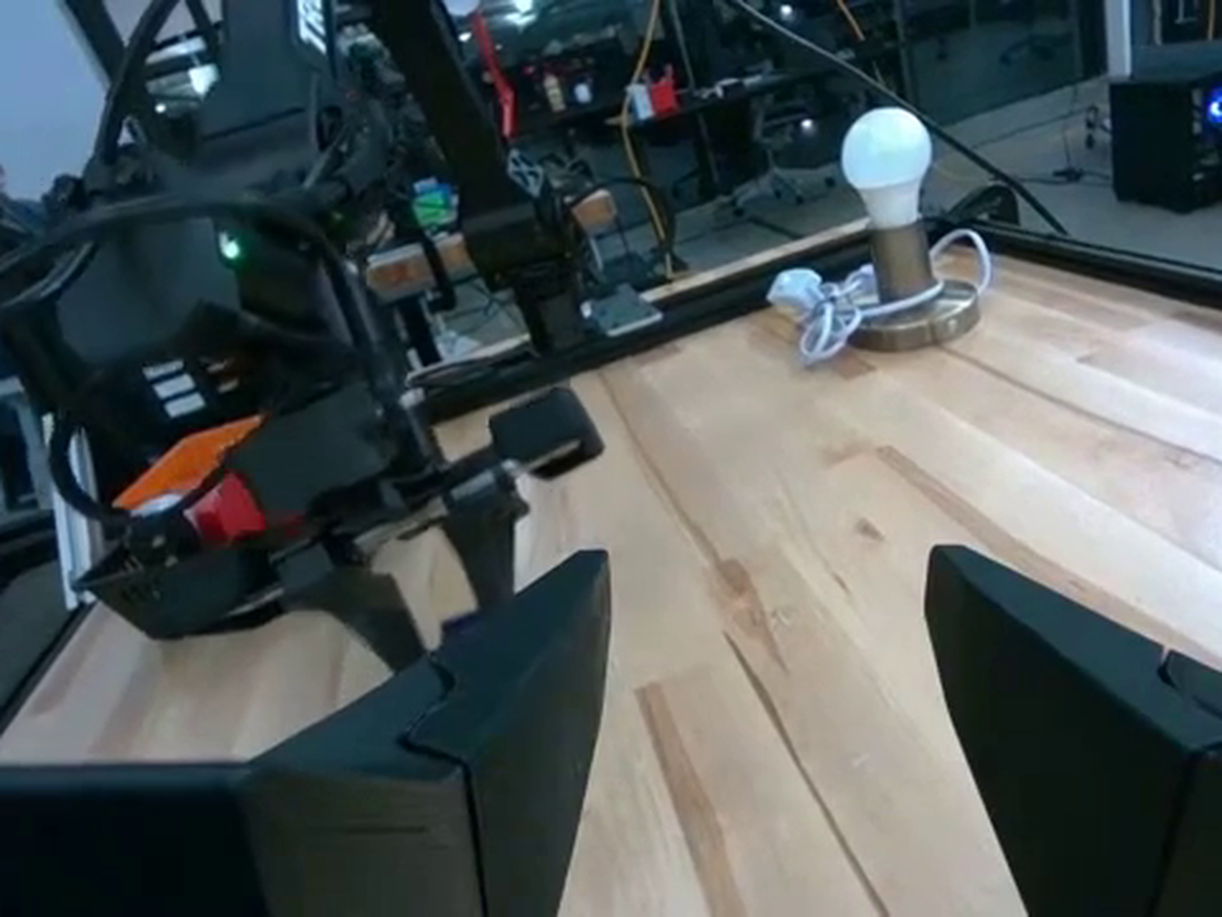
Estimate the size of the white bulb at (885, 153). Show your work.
Real span ≈ 8.1 cm
Opposite edges: (885, 108), (885, 227)
Span in pixels = 227 − 108 = 119 px
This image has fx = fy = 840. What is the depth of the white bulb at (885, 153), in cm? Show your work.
Depth = focal length × real span / span in pixels = 840 × 8.1 / 119 = 57.2 cm
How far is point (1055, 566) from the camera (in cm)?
33.8
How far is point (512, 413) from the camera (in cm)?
34.2
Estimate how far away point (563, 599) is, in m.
0.090
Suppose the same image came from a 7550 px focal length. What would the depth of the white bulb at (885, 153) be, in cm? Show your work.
Depth = focal length × real span / span in pixels = 7550 × 8.1 / 119 = 513.9 cm
